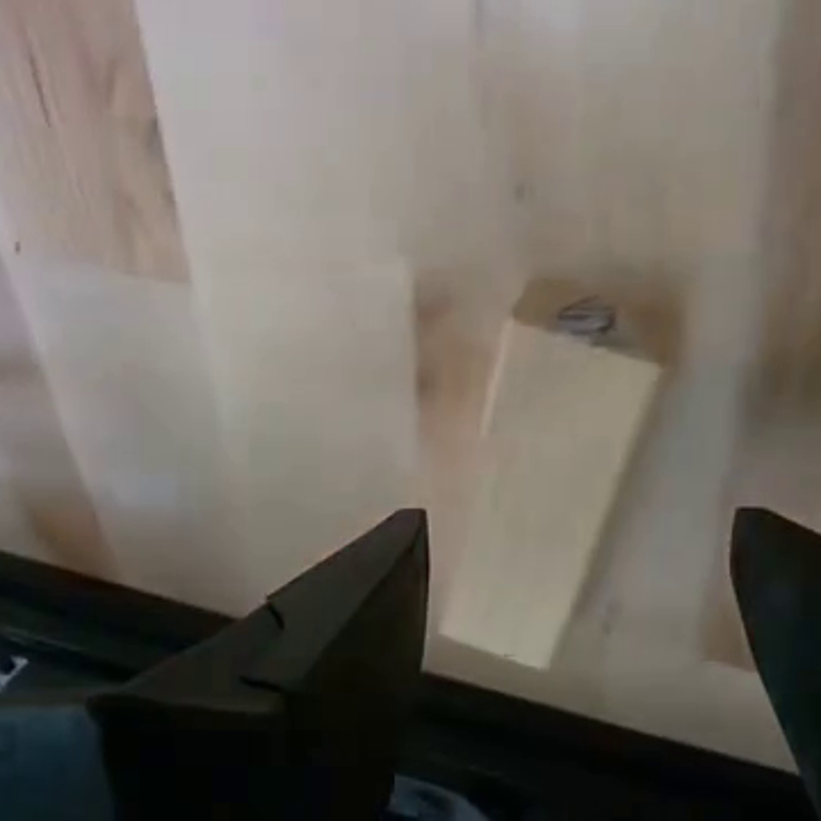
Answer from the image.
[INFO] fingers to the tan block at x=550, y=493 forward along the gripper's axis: 2 centimeters
